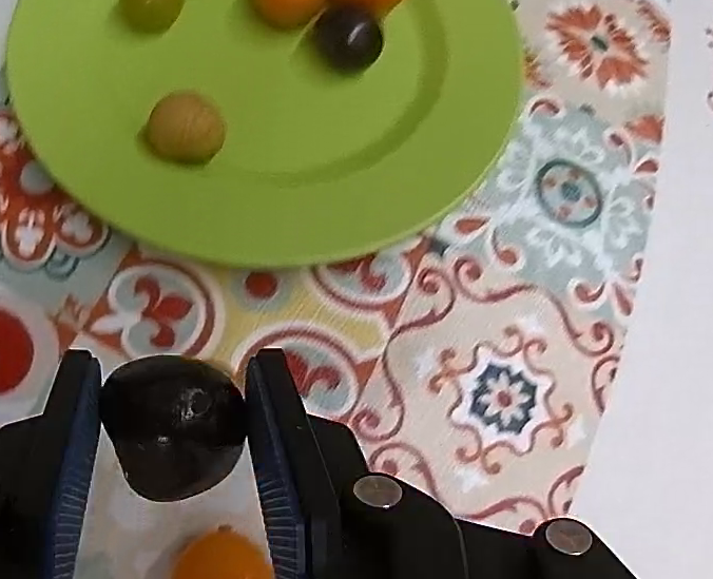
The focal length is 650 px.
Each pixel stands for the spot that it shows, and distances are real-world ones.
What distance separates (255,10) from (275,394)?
0.704 ft

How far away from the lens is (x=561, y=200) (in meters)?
0.265

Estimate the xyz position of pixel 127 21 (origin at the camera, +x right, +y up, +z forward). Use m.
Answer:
(-0.098, 0.118, 0.255)

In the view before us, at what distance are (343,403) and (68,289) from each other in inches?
4.27

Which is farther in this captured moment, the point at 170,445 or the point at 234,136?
the point at 234,136

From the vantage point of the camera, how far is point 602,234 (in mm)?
265

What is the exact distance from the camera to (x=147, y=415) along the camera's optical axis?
0.114 meters

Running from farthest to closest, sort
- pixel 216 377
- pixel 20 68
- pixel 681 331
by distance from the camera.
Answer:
1. pixel 681 331
2. pixel 20 68
3. pixel 216 377

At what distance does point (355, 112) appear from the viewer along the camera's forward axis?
0.846ft

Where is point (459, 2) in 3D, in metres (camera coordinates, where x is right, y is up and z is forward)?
(0.052, 0.124, 0.271)

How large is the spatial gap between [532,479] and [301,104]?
0.562ft

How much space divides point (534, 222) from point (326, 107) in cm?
9.8

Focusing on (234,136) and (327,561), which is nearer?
(327,561)

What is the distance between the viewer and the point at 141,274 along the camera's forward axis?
0.751 feet

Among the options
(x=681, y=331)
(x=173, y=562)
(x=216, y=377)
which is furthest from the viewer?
(x=681, y=331)

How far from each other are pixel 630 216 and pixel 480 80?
0.293 ft

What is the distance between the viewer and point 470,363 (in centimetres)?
23.9

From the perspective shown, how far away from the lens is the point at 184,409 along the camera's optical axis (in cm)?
11.6

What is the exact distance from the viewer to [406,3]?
27.8 cm

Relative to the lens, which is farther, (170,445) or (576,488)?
(576,488)

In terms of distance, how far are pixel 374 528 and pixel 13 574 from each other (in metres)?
0.046

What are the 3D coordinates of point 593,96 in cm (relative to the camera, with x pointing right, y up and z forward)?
(11.7, 8.5, 28.7)

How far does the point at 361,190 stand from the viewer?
0.778ft
